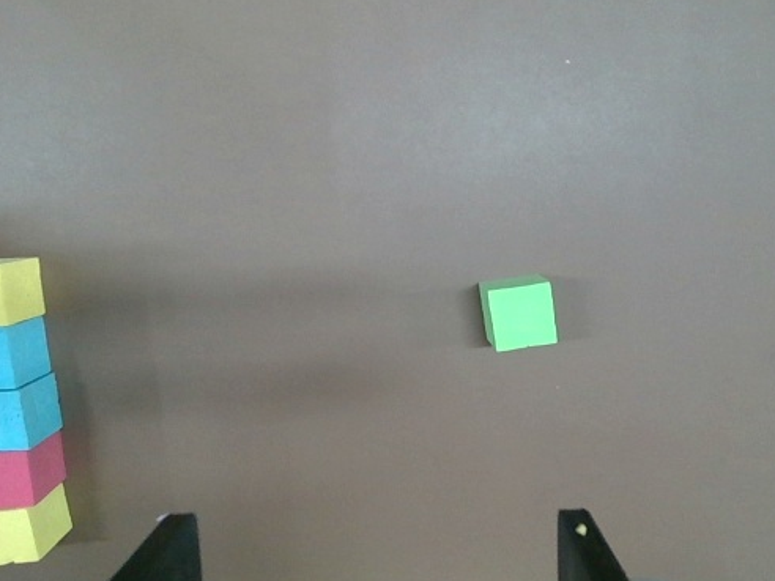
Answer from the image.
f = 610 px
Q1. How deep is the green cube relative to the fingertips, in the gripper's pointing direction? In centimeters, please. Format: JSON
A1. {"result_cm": 40.5}

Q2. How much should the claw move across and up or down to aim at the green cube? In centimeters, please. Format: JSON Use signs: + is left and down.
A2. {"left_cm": -10.4, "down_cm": -0.4}

